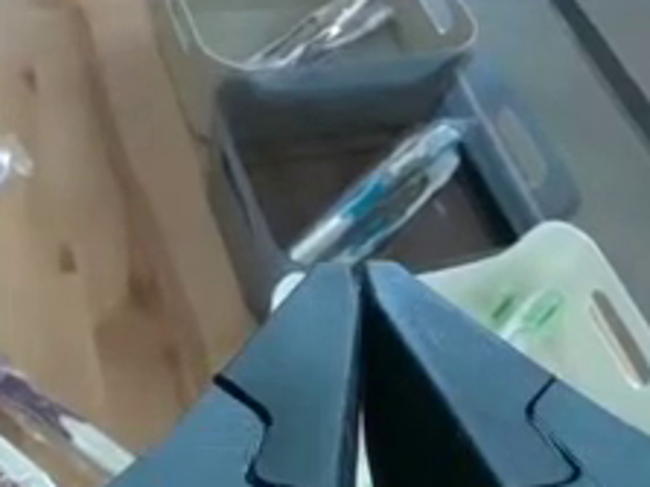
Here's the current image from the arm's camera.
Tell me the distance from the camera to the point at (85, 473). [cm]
47.1 centimetres.
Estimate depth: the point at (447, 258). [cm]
60.5 centimetres.
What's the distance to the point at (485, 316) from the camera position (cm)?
57.2 centimetres.
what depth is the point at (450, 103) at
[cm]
63.8 centimetres.
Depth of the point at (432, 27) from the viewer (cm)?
64.8 centimetres.
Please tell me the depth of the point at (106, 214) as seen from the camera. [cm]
56.4 centimetres.
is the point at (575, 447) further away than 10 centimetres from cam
No.
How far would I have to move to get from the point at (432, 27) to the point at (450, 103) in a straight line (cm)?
5.6 centimetres.
